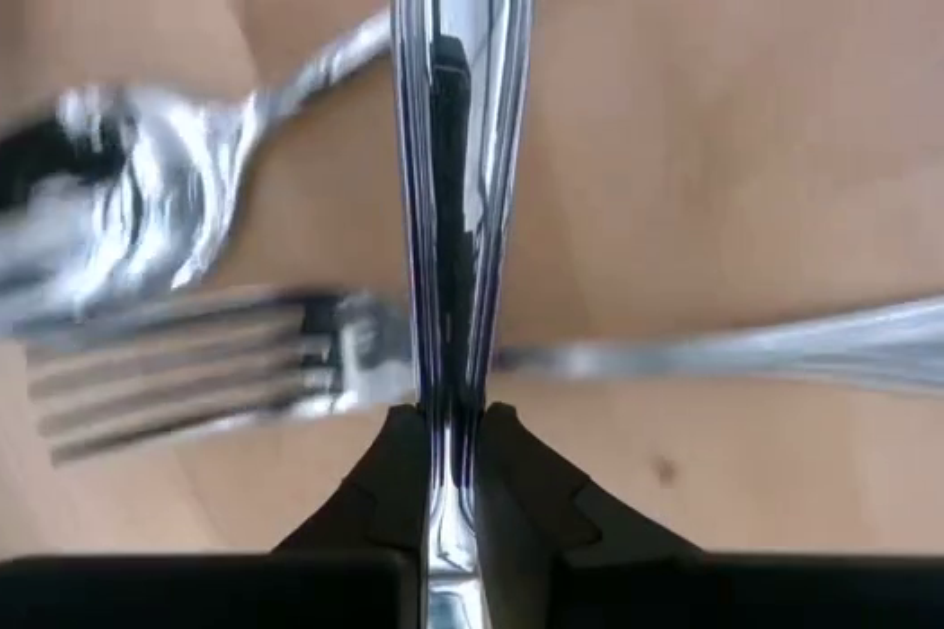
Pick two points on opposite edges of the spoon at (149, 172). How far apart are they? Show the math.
Physical size ≈ 3.7 cm
Endpoints: (122, 86), (186, 285)
Size in the image = √((186 - 122)² + (285 - 86)²) = 209 px
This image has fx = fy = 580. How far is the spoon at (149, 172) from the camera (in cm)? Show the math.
Depth = focal length · physical size / size in the image = 580 · 3.7 / 209 = 10.3 cm
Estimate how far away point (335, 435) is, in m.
0.129
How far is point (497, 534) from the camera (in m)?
0.081
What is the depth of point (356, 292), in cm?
11.9
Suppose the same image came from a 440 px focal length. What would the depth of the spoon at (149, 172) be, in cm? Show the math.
Depth = focal length · physical size / size in the image = 440 · 3.7 / 209 = 7.8 cm
